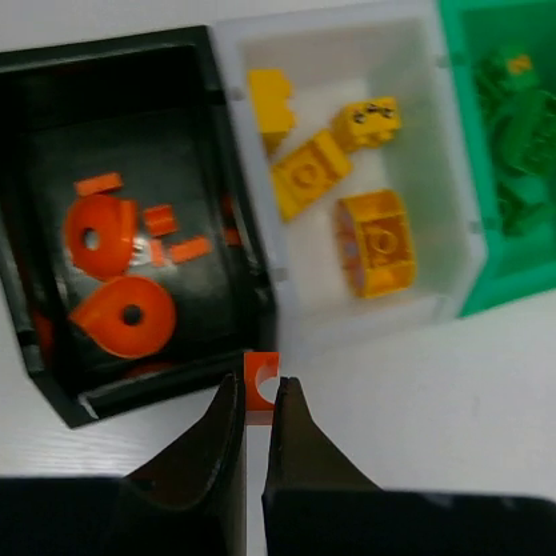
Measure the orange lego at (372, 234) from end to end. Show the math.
Real size ≈ 6.2 cm
Edges: (364, 195), (386, 294)
Size in the image = √((386 − 364)² + (294 − 195)²) = 101 px
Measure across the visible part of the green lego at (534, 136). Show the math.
Real size ≈ 4.8 cm
Edges: (518, 170), (554, 97)
Size in the image = √((554 − 518)² + (170 − 97)²) = 81 px
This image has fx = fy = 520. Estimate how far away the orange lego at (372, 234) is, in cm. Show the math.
Depth = focal length × real size / size in the image = 520 × 6.2 / 101 = 31.9 cm
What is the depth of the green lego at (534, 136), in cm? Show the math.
Depth = focal length × real size / size in the image = 520 × 4.8 / 81 = 30.8 cm
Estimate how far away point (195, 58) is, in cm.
24.9
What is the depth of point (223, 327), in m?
0.33
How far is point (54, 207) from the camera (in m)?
0.30
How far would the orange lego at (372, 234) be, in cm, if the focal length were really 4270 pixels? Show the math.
Depth = focal length × real size / size in the image = 4270 × 6.2 / 101 = 262.1 cm
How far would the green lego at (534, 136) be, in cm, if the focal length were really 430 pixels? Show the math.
Depth = focal length × real size / size in the image = 430 × 4.8 / 81 = 25.5 cm
